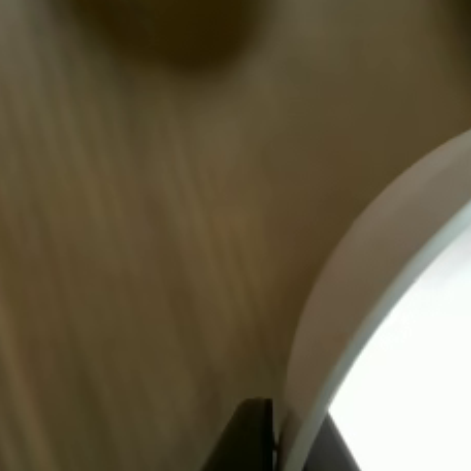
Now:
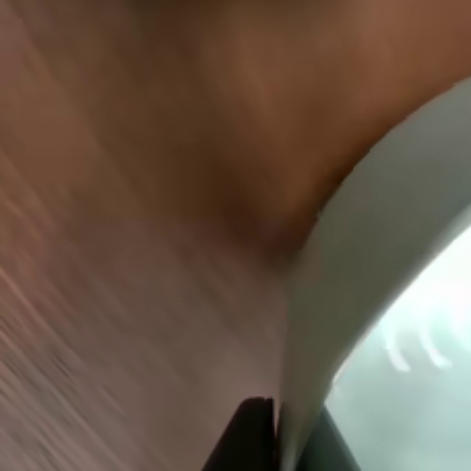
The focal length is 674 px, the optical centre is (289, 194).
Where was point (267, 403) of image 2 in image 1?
on the gripper
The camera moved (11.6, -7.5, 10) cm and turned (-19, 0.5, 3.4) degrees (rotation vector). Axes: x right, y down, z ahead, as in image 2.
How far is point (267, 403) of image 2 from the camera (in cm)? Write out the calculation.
In image 1: it moves with the camera, so can't triangulate
Estimated depth ≈ 9.1 cm
